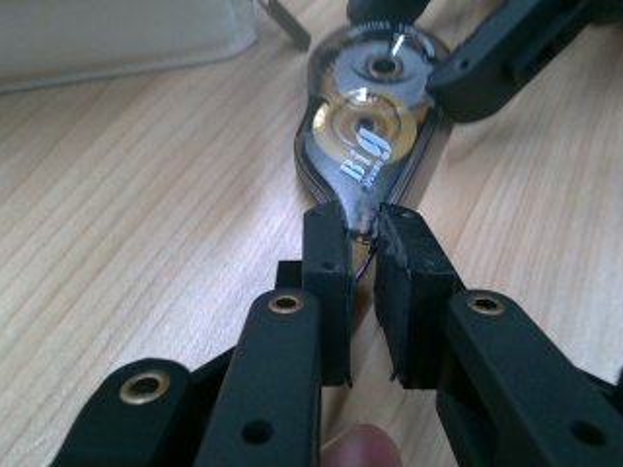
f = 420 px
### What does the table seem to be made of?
Light wood or wood laminate.

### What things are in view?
Black grippers, a correction tape dispenser, a pale translucent container, a fingertip, a table.

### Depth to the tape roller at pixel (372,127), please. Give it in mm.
119 millimetres

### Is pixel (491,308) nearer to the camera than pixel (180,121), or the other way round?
pixel (491,308)

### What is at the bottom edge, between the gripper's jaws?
It looks like the tip of a person's finger.

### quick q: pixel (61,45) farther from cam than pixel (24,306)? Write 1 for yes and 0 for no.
1

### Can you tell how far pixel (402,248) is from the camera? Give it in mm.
80 millimetres

